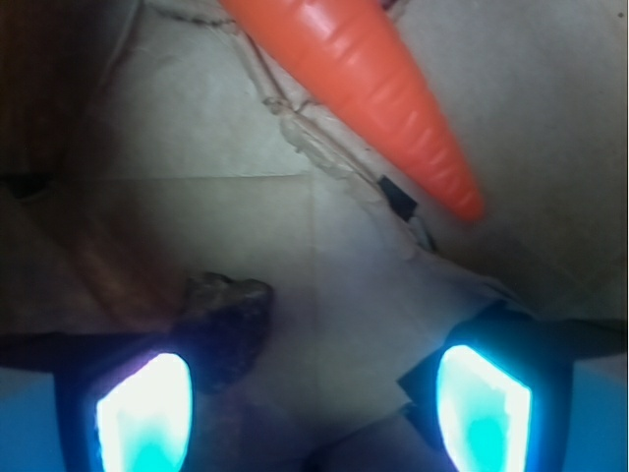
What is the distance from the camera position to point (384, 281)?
0.106 m

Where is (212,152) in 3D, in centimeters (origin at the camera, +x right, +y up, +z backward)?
(-2.8, 2.8, -10.3)

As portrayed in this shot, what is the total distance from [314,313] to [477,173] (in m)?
0.065

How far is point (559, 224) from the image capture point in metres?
0.089

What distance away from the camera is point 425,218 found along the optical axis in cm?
9.9

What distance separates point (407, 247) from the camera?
10.1 cm

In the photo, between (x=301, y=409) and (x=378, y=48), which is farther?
(x=301, y=409)

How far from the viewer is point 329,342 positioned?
110mm

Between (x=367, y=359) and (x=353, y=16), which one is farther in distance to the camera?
(x=367, y=359)

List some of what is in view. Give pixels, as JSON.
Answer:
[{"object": "rock", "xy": [225, 320]}, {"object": "orange toy carrot", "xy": [364, 93]}]

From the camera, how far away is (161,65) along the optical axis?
9.9 cm

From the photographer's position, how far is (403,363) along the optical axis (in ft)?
0.353

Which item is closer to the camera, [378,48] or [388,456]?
[378,48]

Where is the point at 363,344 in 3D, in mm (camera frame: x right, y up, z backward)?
(22, -35, -109)

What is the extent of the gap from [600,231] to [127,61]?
152mm

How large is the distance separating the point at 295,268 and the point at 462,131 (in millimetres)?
64

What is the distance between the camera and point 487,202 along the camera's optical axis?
9.3 centimetres
